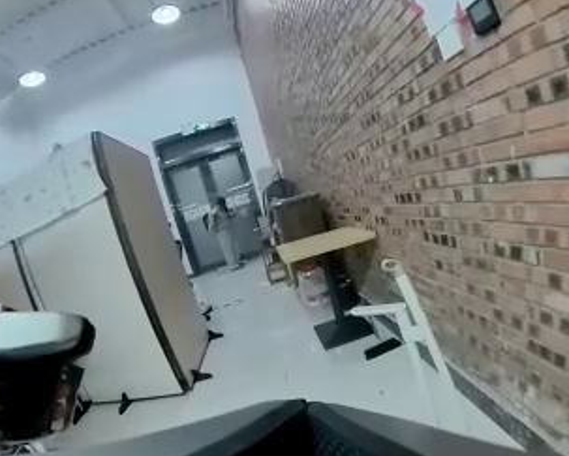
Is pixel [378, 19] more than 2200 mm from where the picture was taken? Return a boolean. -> false
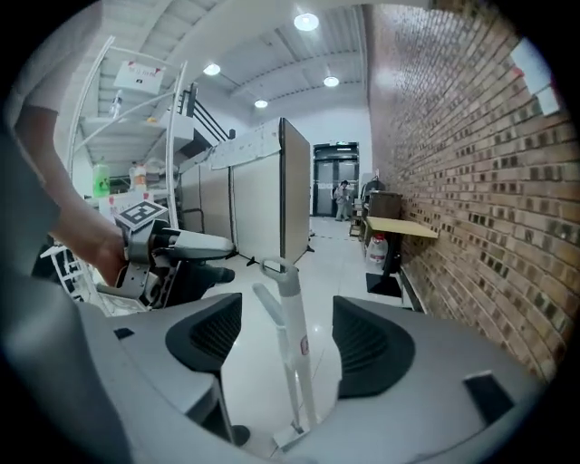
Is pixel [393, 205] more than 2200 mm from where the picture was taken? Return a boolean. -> false
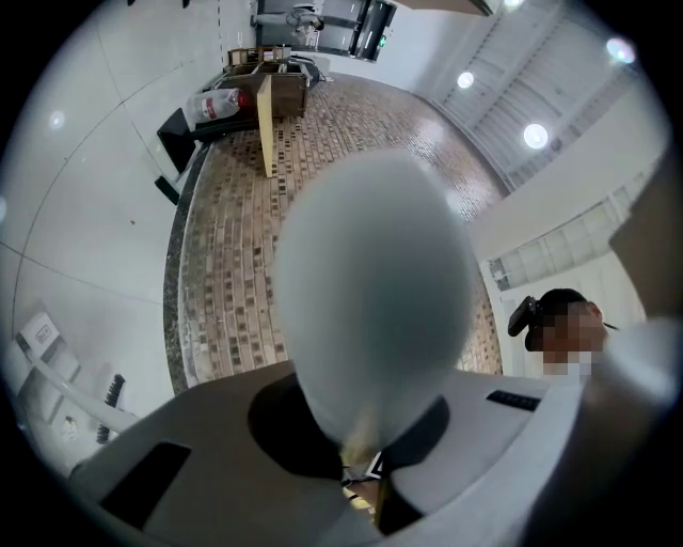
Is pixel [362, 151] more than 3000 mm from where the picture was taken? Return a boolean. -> false
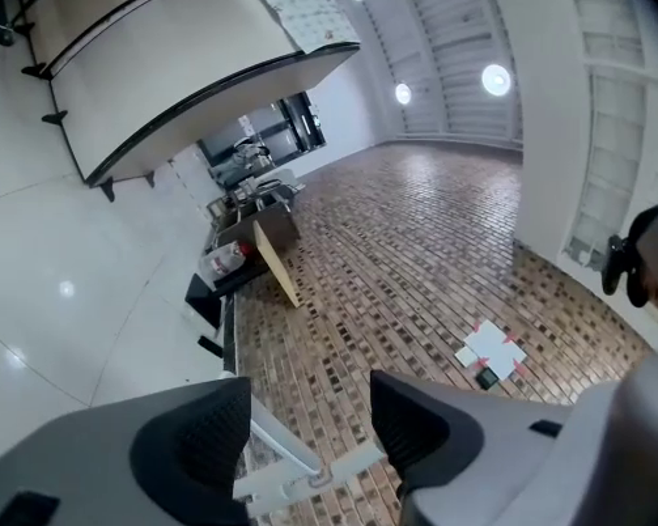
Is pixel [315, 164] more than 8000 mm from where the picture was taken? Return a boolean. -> false
